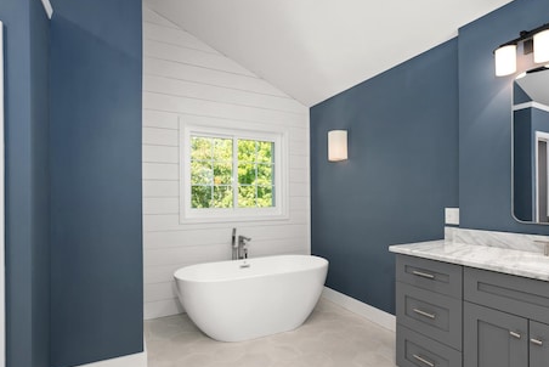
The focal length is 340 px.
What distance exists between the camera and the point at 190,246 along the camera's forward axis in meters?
3.63

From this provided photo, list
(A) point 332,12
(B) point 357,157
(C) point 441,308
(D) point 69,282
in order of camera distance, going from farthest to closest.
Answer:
(B) point 357,157, (A) point 332,12, (D) point 69,282, (C) point 441,308

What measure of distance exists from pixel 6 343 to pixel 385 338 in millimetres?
2527

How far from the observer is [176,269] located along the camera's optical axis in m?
3.56

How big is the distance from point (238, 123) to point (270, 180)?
79 centimetres

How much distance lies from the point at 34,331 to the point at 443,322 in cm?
215

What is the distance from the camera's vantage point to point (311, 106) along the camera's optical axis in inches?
167

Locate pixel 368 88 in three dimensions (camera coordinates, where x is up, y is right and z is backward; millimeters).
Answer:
(933, 931, -3280)

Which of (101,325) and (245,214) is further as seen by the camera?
(245,214)

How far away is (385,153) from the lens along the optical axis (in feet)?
10.1

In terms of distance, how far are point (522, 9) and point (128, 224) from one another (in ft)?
9.29

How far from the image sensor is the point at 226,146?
3976mm

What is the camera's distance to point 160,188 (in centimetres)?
353

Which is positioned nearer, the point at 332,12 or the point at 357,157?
the point at 332,12

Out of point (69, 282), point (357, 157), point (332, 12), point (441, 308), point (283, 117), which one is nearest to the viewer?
point (441, 308)

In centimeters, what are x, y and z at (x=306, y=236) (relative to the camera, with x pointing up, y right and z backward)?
(-68, 42, -425)

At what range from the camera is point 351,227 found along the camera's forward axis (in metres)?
3.50

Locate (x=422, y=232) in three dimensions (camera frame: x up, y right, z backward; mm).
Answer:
(-404, 1211, -2674)

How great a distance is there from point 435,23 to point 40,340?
318cm

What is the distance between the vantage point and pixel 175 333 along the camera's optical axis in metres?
3.02

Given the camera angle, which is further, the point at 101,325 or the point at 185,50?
the point at 185,50

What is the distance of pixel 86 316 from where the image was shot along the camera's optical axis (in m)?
2.21

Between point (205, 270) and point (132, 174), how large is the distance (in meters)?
1.31
